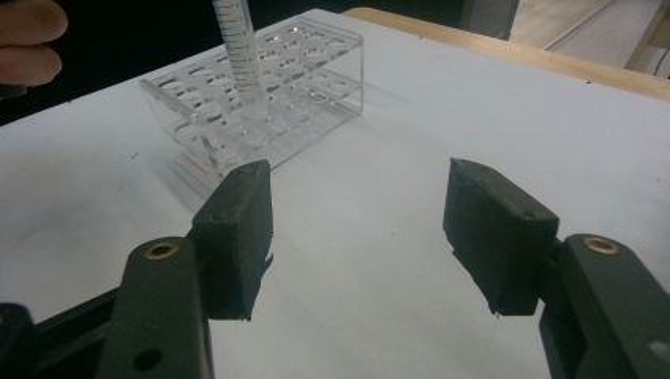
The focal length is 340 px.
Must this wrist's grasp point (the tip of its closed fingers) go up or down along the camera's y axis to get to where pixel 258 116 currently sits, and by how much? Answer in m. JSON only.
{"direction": "up", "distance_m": 0.057}

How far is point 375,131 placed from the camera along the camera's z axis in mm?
304

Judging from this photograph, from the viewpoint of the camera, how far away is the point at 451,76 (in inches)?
14.52

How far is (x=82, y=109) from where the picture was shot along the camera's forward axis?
36.2cm

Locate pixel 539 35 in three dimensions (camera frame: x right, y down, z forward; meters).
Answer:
(1.259, -0.946, 2.094)

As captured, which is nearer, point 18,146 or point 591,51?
point 18,146

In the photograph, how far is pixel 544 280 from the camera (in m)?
0.075

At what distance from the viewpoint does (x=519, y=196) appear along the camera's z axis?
0.080 metres

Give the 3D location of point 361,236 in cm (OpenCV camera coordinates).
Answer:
(1.7, 3.1, 22.5)

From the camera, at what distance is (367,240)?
0.222 meters

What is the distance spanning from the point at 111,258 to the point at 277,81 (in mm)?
162

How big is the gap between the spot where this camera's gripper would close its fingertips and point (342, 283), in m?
0.101

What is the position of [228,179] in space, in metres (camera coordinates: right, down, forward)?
(-0.029, -0.003, 0.093)

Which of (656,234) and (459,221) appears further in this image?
(656,234)

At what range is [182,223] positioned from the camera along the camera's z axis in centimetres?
24.1

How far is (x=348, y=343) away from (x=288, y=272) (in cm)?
5.5

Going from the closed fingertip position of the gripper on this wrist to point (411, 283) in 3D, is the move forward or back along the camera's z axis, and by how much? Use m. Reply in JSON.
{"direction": "forward", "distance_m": 0.086}

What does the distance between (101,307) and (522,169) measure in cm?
27.3

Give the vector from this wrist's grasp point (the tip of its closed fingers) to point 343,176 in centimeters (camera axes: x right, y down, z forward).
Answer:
(-0.2, -1.7, 15.3)

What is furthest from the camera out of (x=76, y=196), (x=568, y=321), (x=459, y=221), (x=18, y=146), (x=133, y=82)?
(x=133, y=82)

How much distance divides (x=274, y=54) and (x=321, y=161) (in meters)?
0.094

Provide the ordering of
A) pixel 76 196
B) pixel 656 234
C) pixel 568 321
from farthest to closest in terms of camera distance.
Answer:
pixel 76 196 > pixel 656 234 > pixel 568 321

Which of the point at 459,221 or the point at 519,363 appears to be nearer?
the point at 459,221

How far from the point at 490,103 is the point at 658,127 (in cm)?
13.3

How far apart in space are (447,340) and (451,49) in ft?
1.163

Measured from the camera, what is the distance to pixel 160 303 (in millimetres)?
56

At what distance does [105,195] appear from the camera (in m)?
0.267
